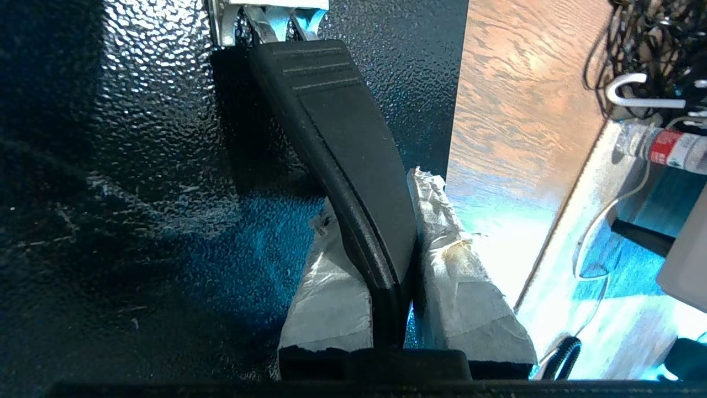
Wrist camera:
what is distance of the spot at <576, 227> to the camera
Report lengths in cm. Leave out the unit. 79.4
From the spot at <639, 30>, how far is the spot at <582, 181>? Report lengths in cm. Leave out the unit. 29.3
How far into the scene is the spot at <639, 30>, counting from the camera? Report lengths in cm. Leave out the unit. 65.0
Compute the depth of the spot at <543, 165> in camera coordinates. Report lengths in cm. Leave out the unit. 66.3
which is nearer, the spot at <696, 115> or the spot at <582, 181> spot at <696, 115>
